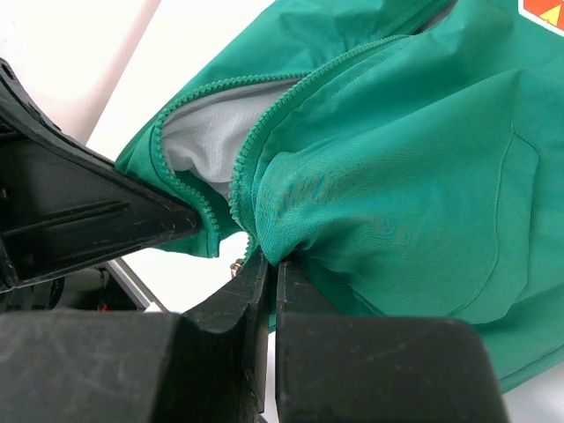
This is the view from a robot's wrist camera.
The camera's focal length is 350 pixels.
(1) farther from camera: point x=77, y=50 or point x=346, y=193?
[1] point x=346, y=193
[2] point x=77, y=50
Solution: 2
(2) Which is farther out, point x=362, y=184 or point x=327, y=86?
[1] point x=362, y=184
[2] point x=327, y=86
Solution: 2
(3) Work out how far point x=470, y=16 is from the camera's viewpoint.
[1] 8.1 in
[2] 4.1 in
[3] 2.1 in
Solution: 1
(4) Let me know the depth of point x=141, y=195.
[1] 13.4 in
[2] 3.2 in
[3] 6.5 in
Solution: 3
(5) Looking at this photo, what's the depth of point x=445, y=150?
[1] 6.4 in
[2] 3.7 in
Solution: 1
